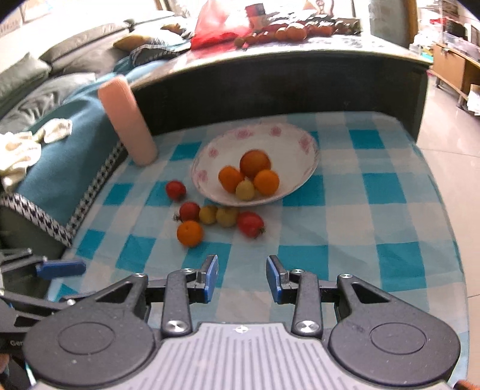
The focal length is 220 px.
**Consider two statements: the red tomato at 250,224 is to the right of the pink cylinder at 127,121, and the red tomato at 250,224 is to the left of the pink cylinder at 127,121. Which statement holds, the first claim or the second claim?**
The first claim.

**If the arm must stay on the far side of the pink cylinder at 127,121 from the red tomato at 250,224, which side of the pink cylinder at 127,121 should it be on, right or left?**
Left.

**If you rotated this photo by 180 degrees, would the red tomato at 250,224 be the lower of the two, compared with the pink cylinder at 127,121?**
No.

